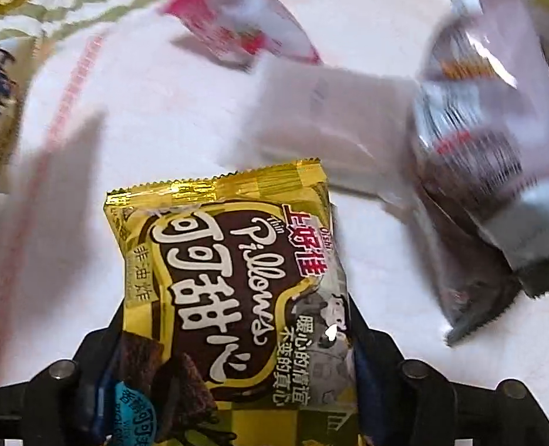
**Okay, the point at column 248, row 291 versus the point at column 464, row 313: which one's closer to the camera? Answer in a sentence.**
Comparing the point at column 248, row 291 with the point at column 464, row 313, the nearer to the camera is the point at column 248, row 291.

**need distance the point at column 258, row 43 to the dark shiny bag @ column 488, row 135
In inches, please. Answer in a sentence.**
The real-world distance between the point at column 258, row 43 and the dark shiny bag @ column 488, row 135 is approximately 6.7in.

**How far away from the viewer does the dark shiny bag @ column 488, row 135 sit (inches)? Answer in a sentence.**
The dark shiny bag @ column 488, row 135 sits 3.5in from the camera.

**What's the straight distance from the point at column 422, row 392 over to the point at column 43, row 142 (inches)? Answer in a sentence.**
The 3D distance between the point at column 422, row 392 and the point at column 43, row 142 comes to 12.6in.

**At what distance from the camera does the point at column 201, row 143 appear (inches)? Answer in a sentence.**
The distance from the camera to the point at column 201, row 143 is 9.1in.

